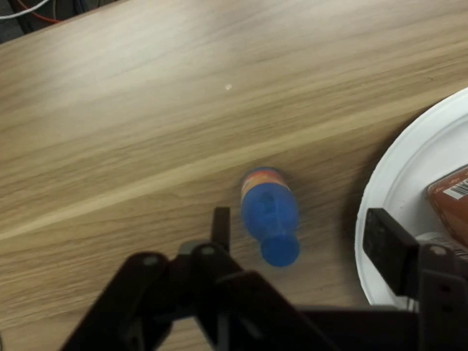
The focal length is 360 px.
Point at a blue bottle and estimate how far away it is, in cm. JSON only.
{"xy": [269, 213], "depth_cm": 18.0}
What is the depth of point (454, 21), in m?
0.233
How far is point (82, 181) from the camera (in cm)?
26.5
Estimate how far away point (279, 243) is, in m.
0.155
